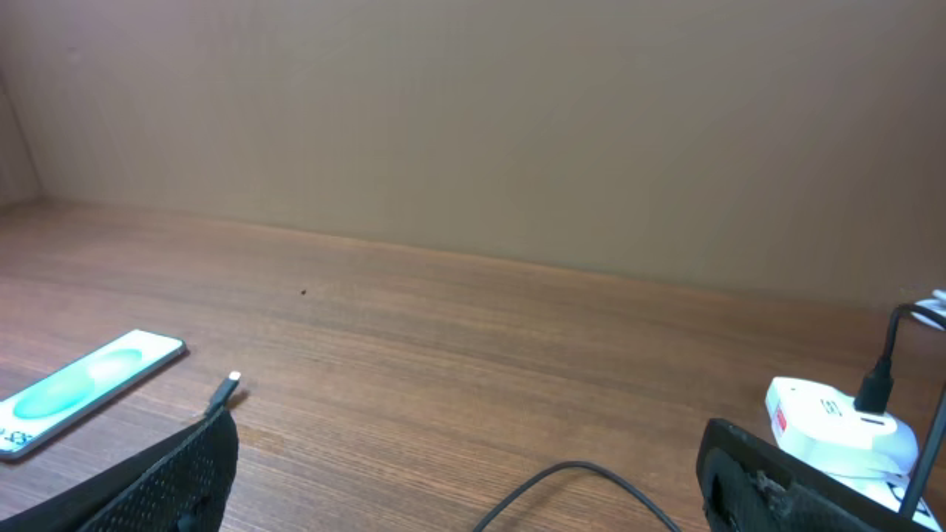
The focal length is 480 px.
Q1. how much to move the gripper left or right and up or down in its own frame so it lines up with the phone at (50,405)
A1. Move the gripper 31.9cm left and 17.6cm down.

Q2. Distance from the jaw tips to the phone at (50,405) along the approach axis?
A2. About 21.0cm along the axis.

